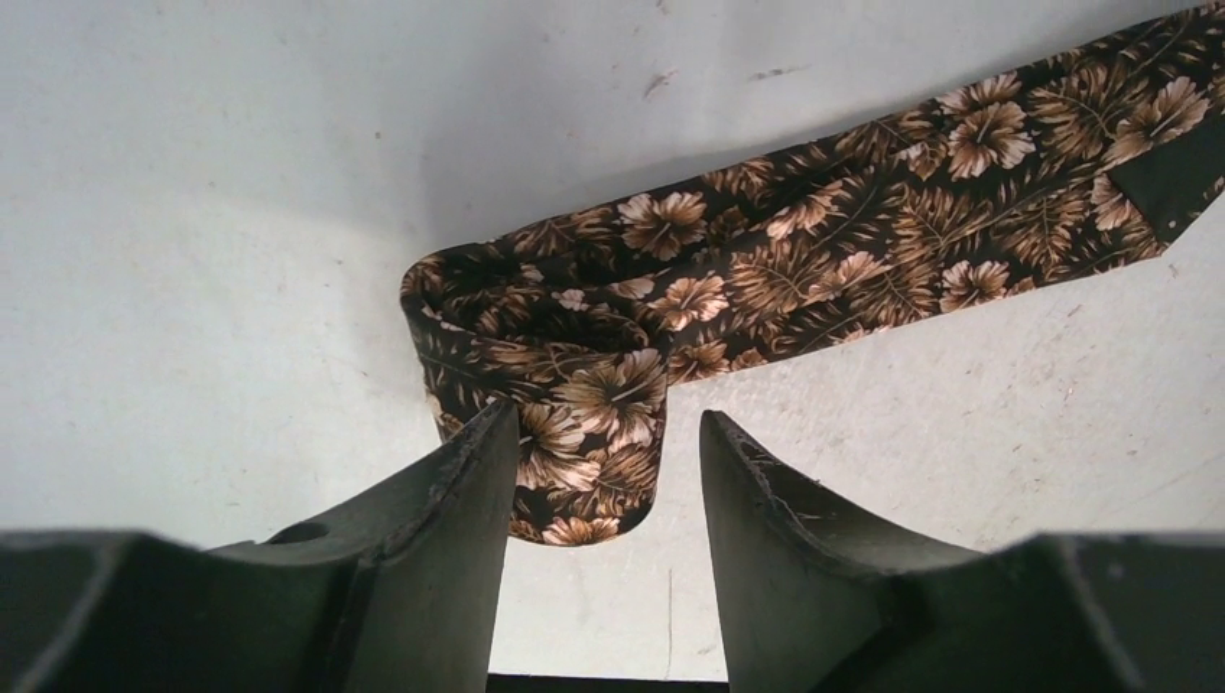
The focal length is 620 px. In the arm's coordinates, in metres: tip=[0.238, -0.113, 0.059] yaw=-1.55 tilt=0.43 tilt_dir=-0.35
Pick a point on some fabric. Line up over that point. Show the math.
Fabric: pixel (958, 205)
Where the gripper would land: (606, 421)
Gap right in the image: about 0.113 m
Gap up in the image: about 0.037 m
Image right, in the arm's axes = (cos(yaw), sin(yaw)) = (cos(-1.55), sin(-1.55)) = (0.021, -1.000)
Image up, in the arm's axes = (-sin(yaw), cos(yaw)) = (1.000, 0.021)
Move = gap right * image right + gap up * image up = 0.113 * (0.021, -1.000) + 0.037 * (1.000, 0.021) = (0.039, -0.112) m
Target = tip + move = (0.238, -0.113) + (0.039, -0.112) = (0.277, -0.225) m
Distance to move = sqrt(0.039^2 + (-0.112)^2) = 0.119 m
Lined up before moving (within 0.02 m)? 0.119 >= 0.02, so no
